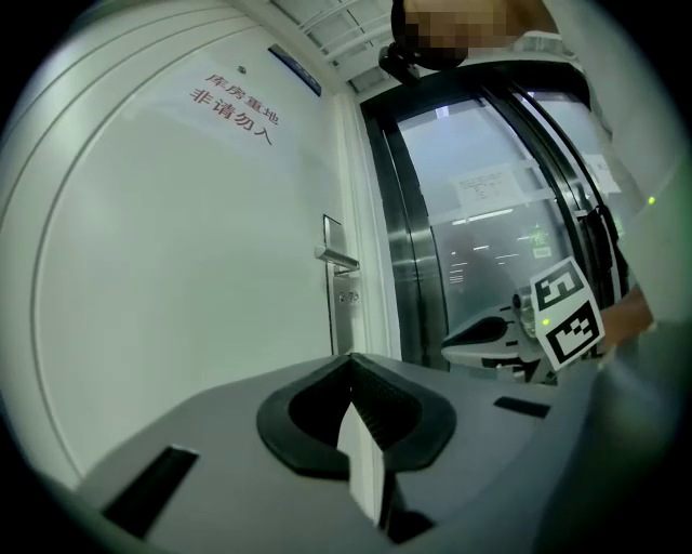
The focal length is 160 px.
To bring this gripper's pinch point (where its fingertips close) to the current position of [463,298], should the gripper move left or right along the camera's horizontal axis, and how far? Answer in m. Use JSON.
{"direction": "right", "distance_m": 0.493}

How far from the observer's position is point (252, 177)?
8.95 inches

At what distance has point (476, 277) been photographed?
0.594 metres

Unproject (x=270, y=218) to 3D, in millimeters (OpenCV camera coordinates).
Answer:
(-130, -97, 253)

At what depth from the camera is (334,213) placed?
16.38 inches

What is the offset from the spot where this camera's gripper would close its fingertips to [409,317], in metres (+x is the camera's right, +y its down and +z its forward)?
(0.250, 0.123, 0.537)

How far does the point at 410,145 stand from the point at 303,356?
1199 mm

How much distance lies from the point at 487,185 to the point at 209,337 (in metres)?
1.053

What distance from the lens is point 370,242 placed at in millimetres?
470

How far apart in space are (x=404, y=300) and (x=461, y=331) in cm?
47.3

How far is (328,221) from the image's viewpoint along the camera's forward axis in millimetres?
384

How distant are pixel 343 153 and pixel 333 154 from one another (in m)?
0.053

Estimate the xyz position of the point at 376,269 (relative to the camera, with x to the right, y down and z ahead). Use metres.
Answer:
(0.084, -0.016, 0.465)

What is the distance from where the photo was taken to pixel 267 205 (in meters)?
0.249

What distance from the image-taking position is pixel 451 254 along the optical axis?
663 mm

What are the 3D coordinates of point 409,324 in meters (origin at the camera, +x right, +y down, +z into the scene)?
(0.257, 0.202, 0.641)

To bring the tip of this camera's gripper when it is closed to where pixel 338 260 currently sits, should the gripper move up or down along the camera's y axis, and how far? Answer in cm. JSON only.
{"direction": "up", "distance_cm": 8.0}

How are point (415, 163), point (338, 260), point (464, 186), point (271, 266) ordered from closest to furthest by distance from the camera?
point (271, 266)
point (338, 260)
point (464, 186)
point (415, 163)

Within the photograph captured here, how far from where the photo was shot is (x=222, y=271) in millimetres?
179

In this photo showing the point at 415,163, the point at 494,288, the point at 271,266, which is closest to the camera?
the point at 271,266

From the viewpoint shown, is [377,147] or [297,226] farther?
[377,147]

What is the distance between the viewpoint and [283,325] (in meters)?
0.243

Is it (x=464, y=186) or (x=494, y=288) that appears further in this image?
(x=464, y=186)

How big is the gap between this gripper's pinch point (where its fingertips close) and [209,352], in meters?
0.178

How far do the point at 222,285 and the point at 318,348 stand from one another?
0.660 feet

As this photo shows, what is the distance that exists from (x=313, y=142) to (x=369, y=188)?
9.41 inches

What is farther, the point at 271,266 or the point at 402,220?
the point at 402,220
